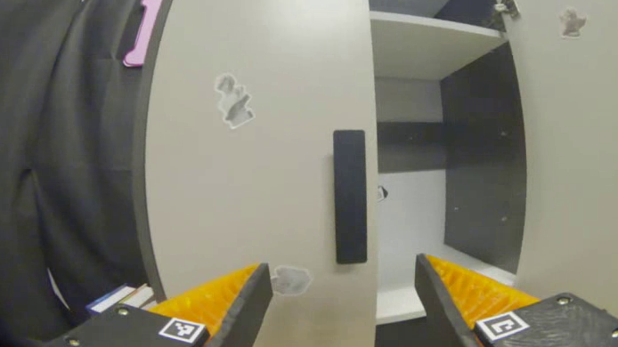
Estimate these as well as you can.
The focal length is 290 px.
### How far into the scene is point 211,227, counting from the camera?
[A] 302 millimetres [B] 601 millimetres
A

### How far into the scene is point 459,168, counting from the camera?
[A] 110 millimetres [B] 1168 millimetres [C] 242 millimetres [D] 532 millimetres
D

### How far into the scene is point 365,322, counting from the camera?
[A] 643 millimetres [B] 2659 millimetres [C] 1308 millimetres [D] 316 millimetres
D

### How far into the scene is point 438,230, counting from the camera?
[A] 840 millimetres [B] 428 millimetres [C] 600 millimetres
C

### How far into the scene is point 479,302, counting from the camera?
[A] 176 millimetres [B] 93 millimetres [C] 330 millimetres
B

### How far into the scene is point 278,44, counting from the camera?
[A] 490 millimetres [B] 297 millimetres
B

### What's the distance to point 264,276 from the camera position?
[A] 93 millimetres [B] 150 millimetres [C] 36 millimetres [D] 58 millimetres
B

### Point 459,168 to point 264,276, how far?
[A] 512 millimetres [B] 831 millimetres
A

